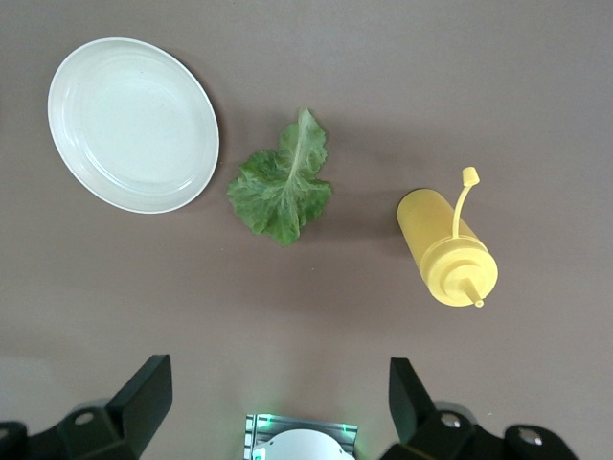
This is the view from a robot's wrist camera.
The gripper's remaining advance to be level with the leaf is thirty centimetres.
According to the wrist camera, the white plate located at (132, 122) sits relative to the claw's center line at sixteen centimetres up.
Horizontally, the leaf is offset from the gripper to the left.
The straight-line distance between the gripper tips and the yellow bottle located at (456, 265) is twenty-one centimetres.
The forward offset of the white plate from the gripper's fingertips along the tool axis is thirty centimetres.
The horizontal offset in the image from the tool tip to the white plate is twenty centimetres to the left.
